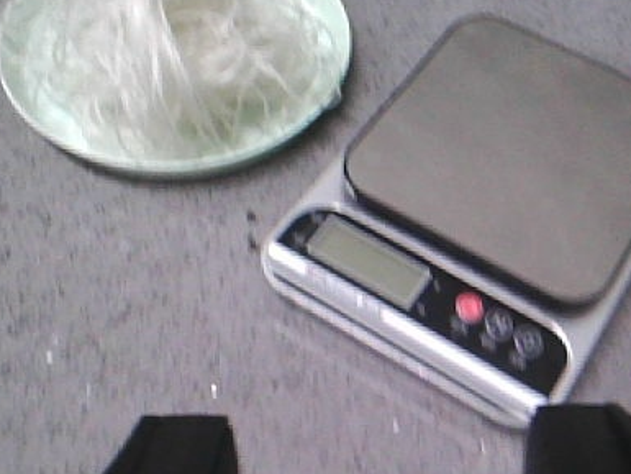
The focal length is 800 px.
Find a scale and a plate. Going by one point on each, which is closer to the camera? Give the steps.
Scale: pixel (474, 238), depth: about 36.0 cm
Plate: pixel (23, 46), depth: about 42.7 cm
Depths: 36.0 < 42.7
Answer: scale
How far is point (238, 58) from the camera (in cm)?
38.5
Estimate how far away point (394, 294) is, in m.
0.358
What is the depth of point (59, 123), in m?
0.401
